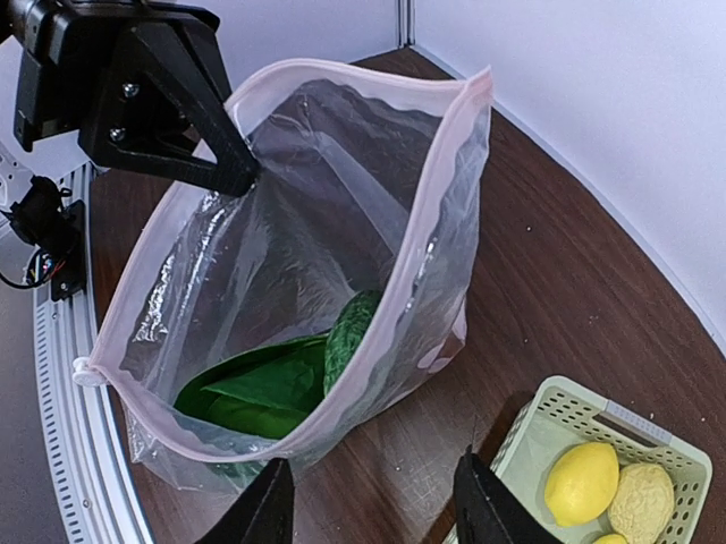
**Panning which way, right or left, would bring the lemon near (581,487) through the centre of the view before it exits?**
right

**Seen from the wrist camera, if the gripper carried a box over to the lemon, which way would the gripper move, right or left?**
right

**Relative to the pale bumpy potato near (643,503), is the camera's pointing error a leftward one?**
yes

